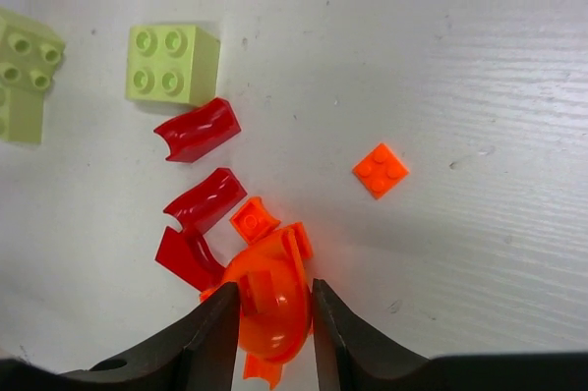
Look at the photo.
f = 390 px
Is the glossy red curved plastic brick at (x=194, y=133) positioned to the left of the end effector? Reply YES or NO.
YES
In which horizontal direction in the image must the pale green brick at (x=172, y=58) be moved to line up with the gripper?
right
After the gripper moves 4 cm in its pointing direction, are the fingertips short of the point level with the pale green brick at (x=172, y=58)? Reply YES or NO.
YES
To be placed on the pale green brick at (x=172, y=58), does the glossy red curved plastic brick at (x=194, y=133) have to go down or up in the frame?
up
